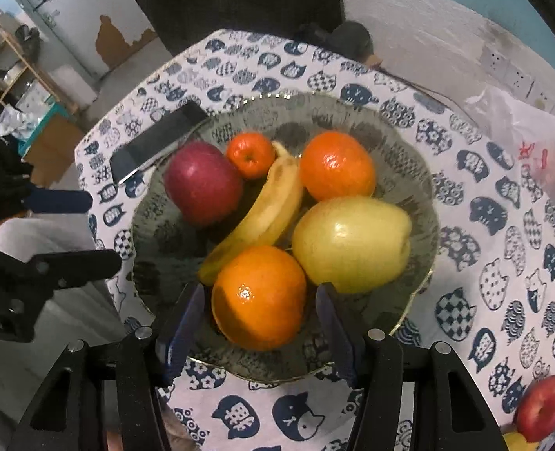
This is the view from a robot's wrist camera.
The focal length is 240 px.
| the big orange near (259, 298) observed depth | 12.4 cm |
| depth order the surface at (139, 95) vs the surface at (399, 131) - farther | the surface at (139, 95) |
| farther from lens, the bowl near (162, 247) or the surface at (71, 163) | the surface at (71, 163) |
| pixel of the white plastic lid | not in this picture |
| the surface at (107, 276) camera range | 10.8 cm |
